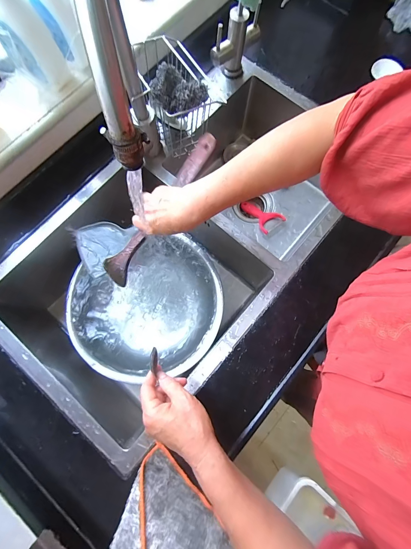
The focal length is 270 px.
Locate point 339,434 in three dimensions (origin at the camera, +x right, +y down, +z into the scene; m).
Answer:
(0.136, 0.163, 0.272)

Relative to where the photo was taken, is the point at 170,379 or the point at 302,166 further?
the point at 170,379

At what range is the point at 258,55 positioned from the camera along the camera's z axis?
23.85 inches

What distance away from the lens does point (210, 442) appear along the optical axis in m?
0.313

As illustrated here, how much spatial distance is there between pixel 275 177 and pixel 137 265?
375 mm

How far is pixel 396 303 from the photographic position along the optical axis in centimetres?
25.9

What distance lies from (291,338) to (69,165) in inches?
21.47

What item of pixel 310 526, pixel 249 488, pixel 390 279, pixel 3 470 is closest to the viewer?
pixel 390 279

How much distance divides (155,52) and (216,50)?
121 millimetres

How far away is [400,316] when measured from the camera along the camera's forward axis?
0.253 m

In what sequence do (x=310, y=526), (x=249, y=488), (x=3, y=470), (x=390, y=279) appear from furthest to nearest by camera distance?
(x=310, y=526), (x=3, y=470), (x=249, y=488), (x=390, y=279)

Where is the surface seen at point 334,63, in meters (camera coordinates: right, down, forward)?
(0.286, -0.466, 0.592)

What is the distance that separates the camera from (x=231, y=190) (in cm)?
35.7

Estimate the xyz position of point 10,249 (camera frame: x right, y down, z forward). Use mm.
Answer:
(-377, -48, 514)

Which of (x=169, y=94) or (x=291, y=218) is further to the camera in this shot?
(x=291, y=218)

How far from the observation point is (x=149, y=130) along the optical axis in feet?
1.610

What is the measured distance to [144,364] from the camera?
1.852ft

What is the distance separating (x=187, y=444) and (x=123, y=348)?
0.986ft

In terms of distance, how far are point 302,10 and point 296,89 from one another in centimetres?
25.9

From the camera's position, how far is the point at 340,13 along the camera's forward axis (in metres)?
0.649

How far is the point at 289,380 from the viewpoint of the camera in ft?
1.485

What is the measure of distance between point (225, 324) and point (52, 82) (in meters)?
0.583

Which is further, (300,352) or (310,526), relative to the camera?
(310,526)
